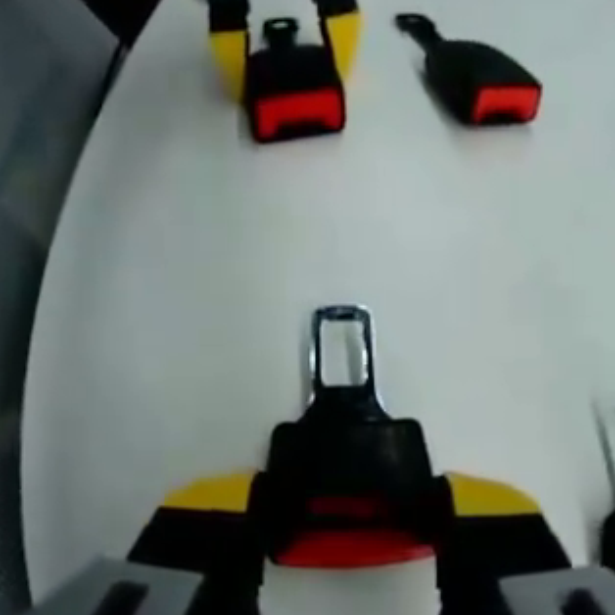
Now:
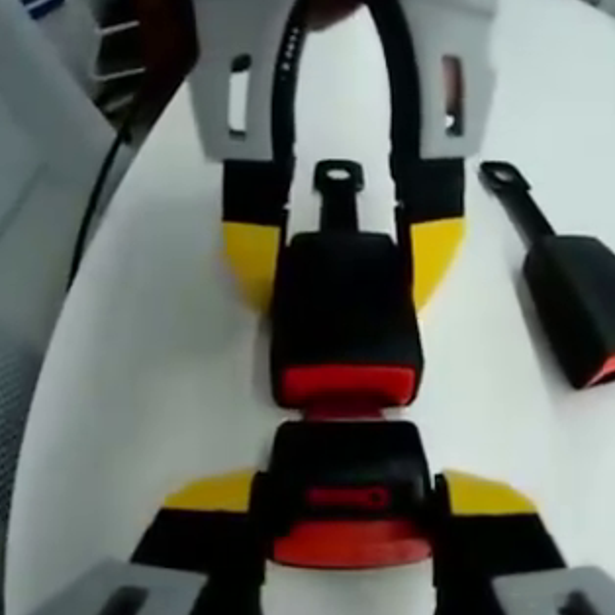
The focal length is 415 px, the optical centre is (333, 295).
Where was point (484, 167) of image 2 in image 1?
[398, 18]
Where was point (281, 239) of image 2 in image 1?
[246, 50]
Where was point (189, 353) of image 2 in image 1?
[187, 131]
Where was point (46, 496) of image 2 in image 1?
[80, 237]
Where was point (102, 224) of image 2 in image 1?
[113, 85]
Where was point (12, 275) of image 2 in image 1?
[44, 128]
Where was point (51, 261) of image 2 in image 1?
[74, 117]
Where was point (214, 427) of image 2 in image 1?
[206, 163]
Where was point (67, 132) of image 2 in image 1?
[77, 33]
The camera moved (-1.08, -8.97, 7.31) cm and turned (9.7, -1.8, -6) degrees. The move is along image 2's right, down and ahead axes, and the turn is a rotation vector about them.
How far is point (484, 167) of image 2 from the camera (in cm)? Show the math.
Match in image 1: (398, 18)
Lens distortion: too large to triangulate
Depth: about 23.9 cm
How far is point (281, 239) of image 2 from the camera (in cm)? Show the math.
Match in image 1: (246, 50)
Lens distortion: too large to triangulate
Depth: about 15.0 cm
